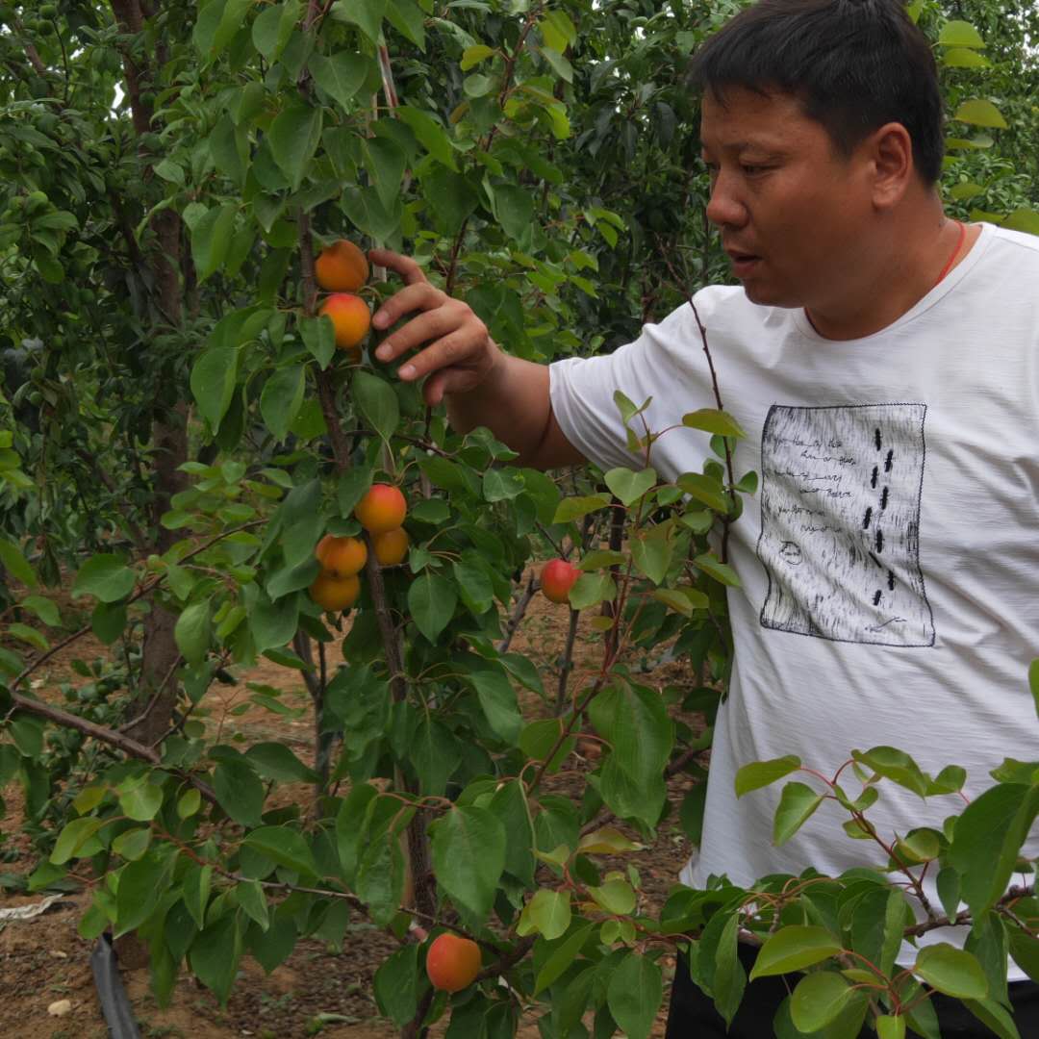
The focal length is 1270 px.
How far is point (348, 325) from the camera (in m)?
1.40
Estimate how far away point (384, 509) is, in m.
1.44
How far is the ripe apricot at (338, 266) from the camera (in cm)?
144.0
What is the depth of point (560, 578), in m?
1.84
